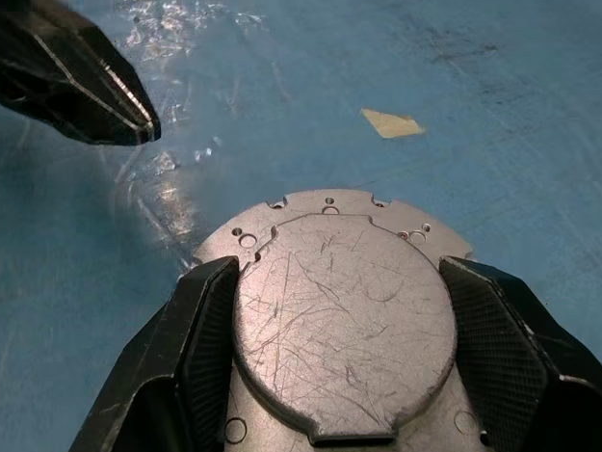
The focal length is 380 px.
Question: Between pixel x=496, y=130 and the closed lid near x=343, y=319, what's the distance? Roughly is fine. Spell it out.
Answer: seven inches

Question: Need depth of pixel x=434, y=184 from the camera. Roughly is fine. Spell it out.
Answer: seven inches

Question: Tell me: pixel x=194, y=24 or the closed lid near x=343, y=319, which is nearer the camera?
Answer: the closed lid near x=343, y=319

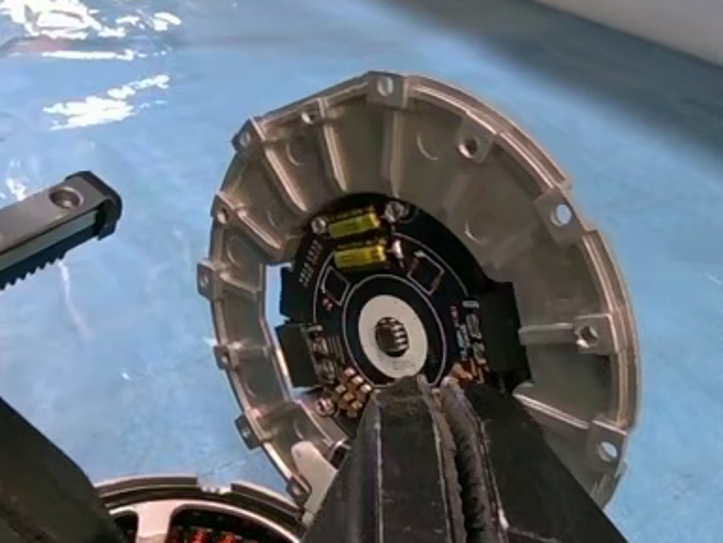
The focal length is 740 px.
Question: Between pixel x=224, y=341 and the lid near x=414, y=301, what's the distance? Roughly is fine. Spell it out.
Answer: two inches

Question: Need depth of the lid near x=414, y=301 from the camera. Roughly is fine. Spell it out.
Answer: five inches

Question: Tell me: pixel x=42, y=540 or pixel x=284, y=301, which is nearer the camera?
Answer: pixel x=42, y=540

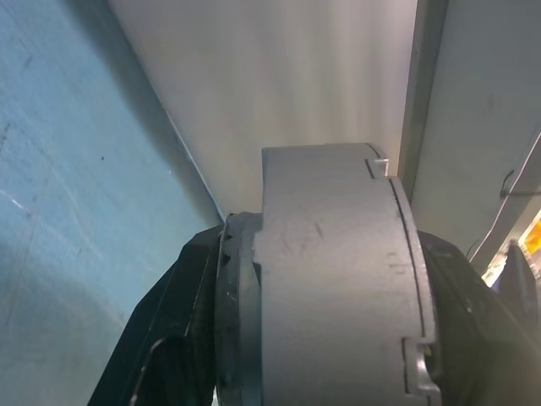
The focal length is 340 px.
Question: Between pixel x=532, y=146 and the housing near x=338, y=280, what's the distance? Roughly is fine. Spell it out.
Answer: thirteen inches

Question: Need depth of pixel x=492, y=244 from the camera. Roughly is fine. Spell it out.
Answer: sixteen inches

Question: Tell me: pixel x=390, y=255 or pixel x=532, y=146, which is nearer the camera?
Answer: pixel x=390, y=255

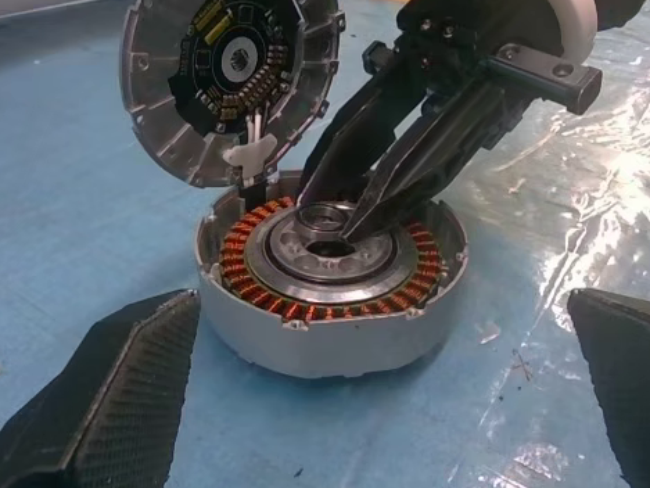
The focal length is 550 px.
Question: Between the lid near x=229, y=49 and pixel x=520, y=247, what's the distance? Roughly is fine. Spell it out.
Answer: six inches

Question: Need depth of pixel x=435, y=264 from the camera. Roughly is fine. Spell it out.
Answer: seven inches

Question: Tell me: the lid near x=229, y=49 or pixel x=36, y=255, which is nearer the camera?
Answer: the lid near x=229, y=49

